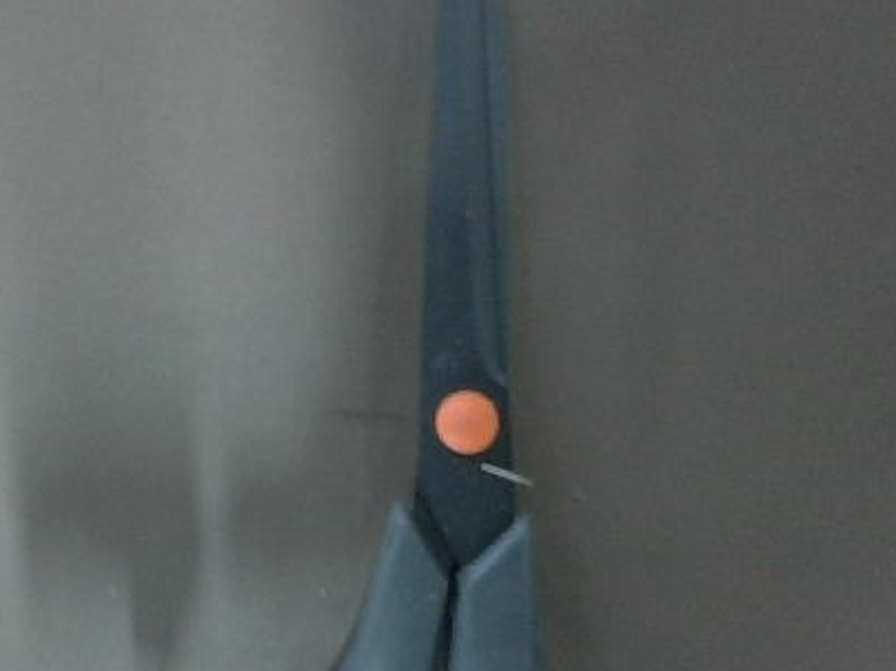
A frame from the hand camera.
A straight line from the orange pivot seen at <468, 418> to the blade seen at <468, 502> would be 1.5 cm long.
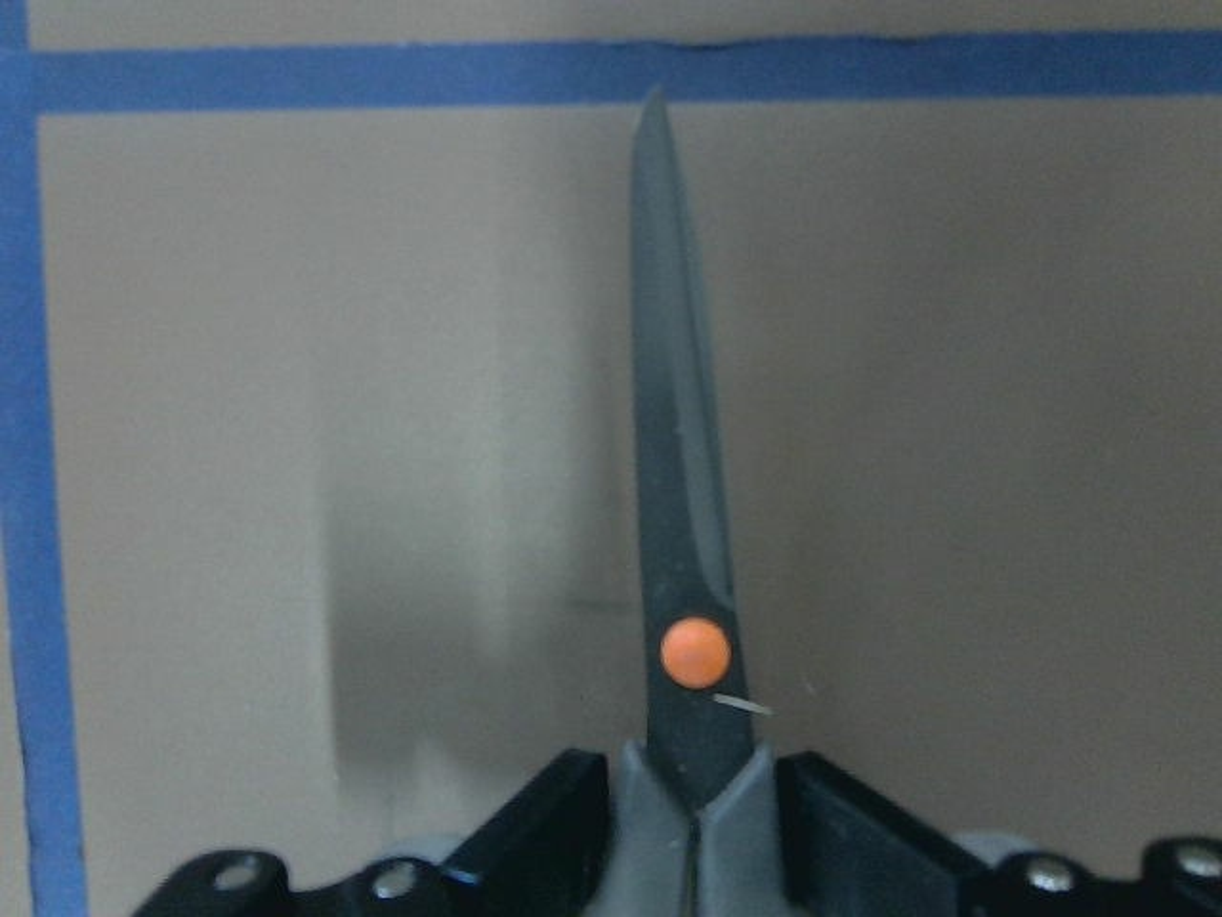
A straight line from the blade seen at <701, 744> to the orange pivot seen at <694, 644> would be 1.5 cm long.
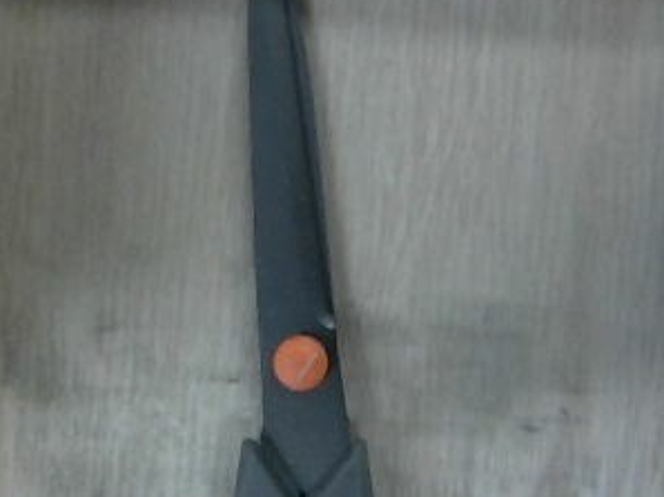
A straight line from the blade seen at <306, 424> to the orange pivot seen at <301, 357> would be 1.3 cm long.
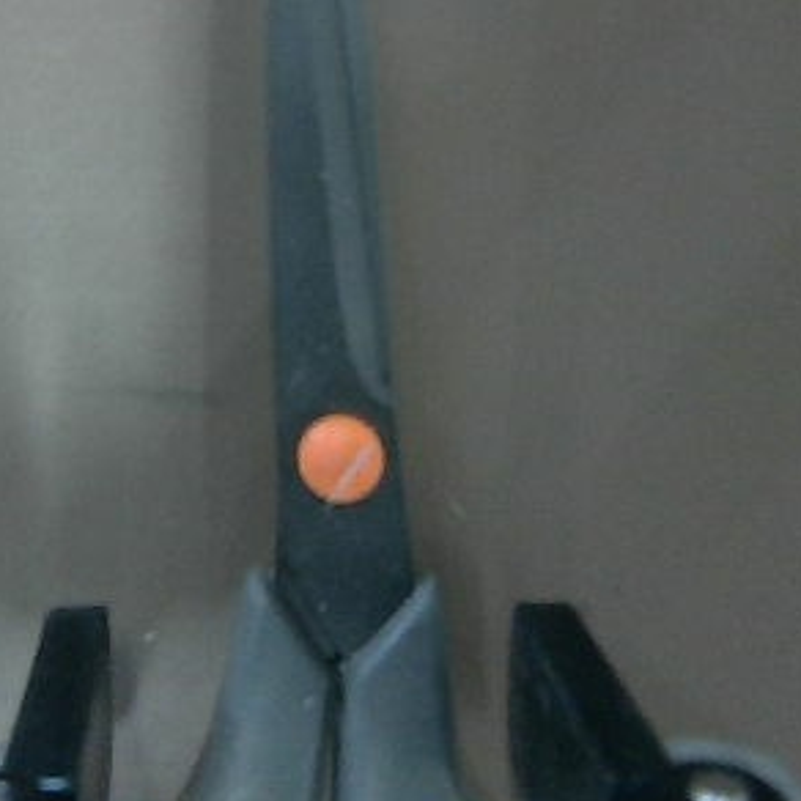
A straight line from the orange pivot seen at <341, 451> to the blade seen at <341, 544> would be 1.1 cm long.
